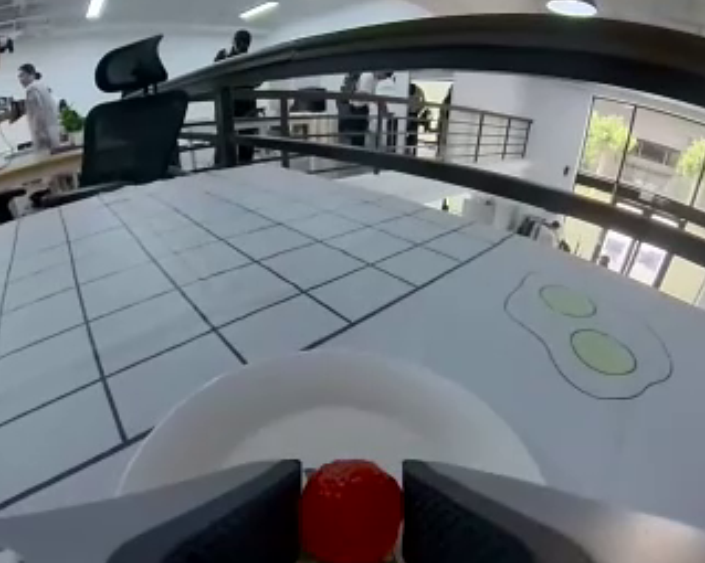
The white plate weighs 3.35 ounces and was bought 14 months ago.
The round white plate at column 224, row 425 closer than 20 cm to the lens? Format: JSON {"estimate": true}
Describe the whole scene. A gripper holds a round red object above a white plate on a white surface marked with a grid of dark lines. Behind it is a bright indoor space with dark railings, an office chair, several people and large windows.
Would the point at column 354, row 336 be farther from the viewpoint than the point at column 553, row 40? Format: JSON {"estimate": false}
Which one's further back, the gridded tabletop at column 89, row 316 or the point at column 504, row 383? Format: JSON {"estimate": "gridded tabletop at column 89, row 316"}
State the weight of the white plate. The white plate weighs 3.35 ounces.
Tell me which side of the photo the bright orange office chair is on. The office chair is on the left side of the photo, but it is black rather than bright orange.
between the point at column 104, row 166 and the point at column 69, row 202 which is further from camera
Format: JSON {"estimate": "point at column 104, row 166"}
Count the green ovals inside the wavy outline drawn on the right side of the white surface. There are two green ovals inside the wavy outline.
